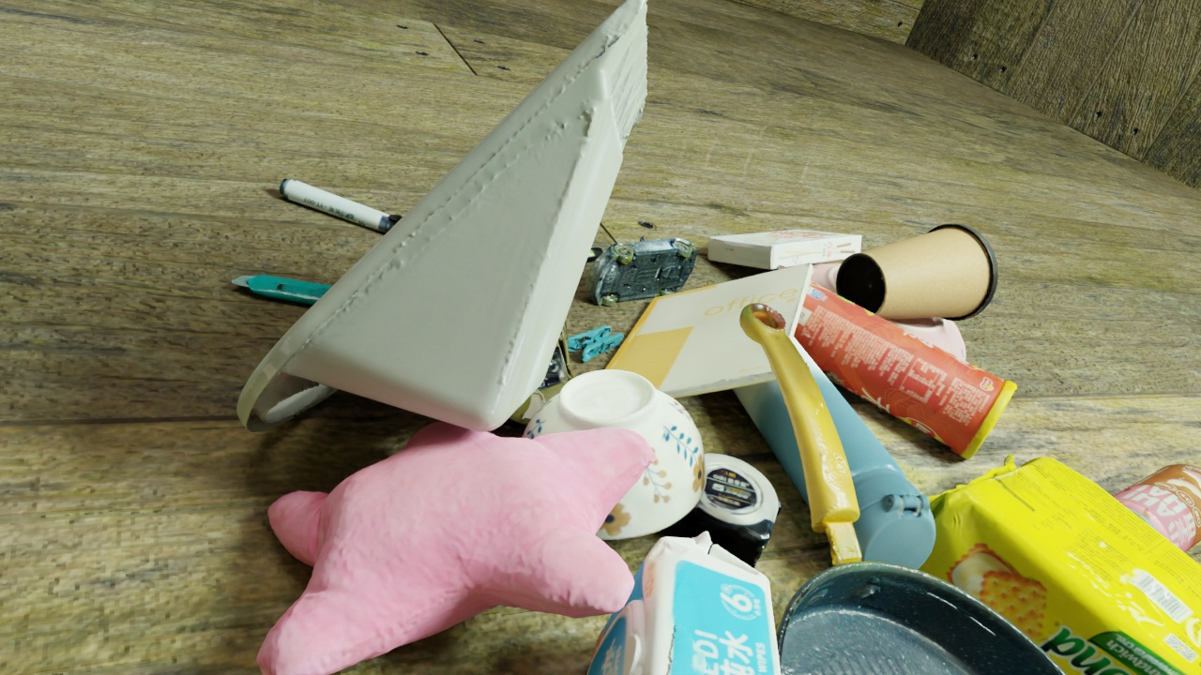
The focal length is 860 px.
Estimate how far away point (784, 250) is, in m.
0.90
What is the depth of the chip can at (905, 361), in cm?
72.5
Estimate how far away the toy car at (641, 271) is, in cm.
76.3
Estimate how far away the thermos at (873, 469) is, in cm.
59.3
